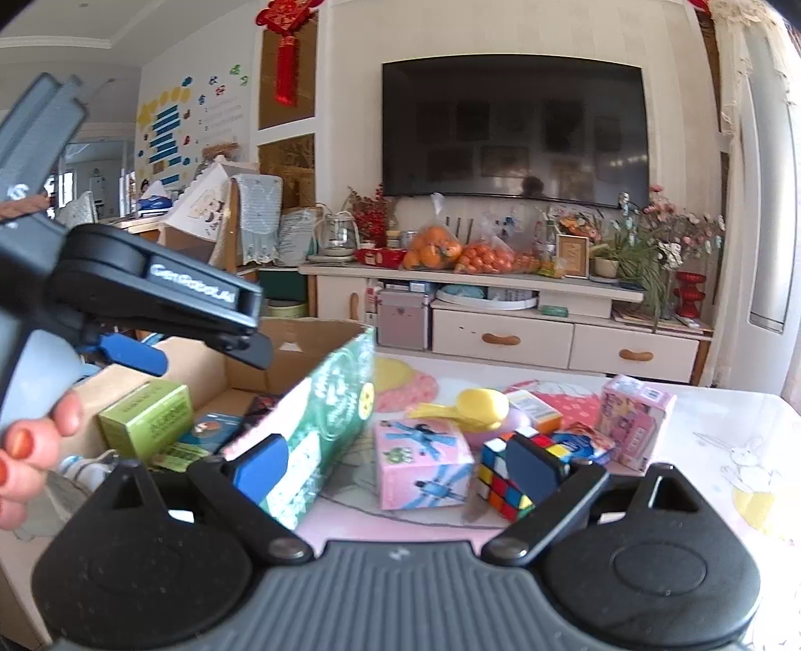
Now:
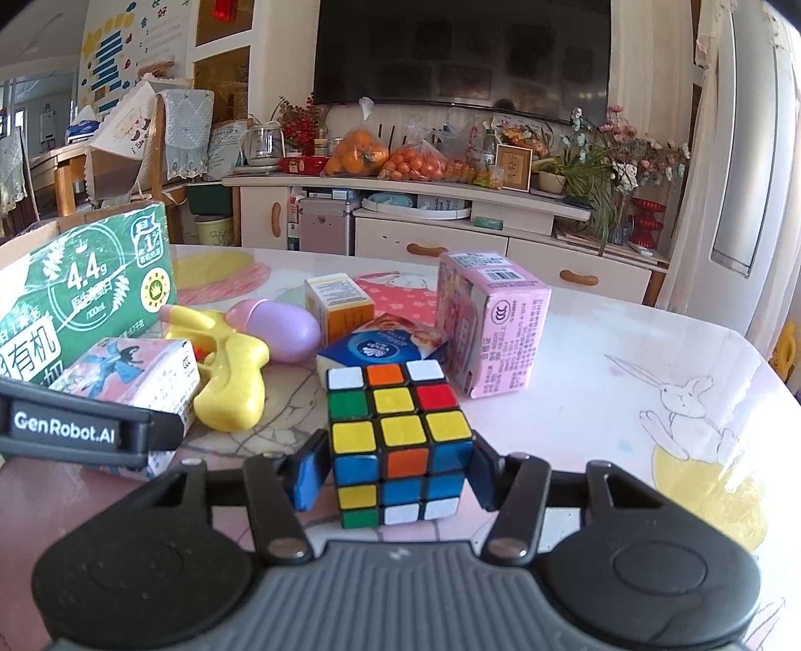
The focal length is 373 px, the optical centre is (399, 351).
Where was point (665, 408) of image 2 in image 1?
[734, 463]
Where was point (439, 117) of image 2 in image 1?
[502, 210]
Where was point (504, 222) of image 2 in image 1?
[569, 308]
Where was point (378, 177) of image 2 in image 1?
[454, 271]
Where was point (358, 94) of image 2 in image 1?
[425, 187]
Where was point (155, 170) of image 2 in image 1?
[230, 253]
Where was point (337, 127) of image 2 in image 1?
[405, 218]
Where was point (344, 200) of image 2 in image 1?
[422, 292]
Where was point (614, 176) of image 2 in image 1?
[661, 255]
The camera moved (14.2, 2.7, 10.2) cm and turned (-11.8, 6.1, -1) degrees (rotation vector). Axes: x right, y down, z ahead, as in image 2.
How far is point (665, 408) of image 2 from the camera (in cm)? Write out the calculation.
In image 1: (734, 463)
Lens distortion: too large to triangulate
Estimated depth ≈ 22.0 cm
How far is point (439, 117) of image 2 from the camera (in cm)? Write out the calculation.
In image 1: (502, 210)
Lens distortion: too large to triangulate
Estimated depth ≈ 122.8 cm
